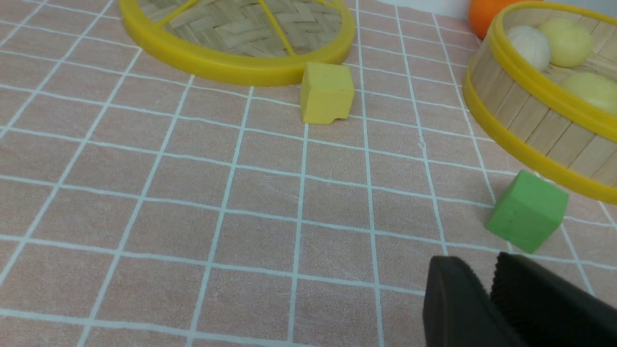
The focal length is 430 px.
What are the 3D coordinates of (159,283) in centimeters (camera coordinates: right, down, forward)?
(-8.3, 5.7, 24.0)

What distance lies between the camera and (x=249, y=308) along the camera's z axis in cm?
24.1

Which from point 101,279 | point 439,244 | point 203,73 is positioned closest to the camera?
point 101,279

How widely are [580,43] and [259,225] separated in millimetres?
378

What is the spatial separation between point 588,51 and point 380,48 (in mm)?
208

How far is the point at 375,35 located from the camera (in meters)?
0.490

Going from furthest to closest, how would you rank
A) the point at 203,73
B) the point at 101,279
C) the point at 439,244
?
the point at 203,73 > the point at 439,244 > the point at 101,279

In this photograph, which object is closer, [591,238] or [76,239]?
[76,239]

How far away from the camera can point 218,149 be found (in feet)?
1.058

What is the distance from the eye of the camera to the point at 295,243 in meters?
0.278

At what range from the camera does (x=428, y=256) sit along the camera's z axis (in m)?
0.290

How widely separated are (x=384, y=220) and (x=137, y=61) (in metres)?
0.250

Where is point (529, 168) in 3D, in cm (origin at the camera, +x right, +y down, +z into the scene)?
(18.6, -0.9, 37.4)

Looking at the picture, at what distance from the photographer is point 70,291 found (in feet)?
0.741

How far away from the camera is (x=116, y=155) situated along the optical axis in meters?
0.299

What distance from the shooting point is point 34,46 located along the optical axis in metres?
0.360

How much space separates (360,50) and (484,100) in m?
0.138

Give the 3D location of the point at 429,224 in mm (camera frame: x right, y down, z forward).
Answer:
(84, 32, 310)

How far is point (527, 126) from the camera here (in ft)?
1.192

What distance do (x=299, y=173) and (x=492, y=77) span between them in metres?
0.200

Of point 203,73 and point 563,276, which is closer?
point 563,276

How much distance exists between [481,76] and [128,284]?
1.120 feet

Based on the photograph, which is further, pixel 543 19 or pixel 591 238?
pixel 543 19
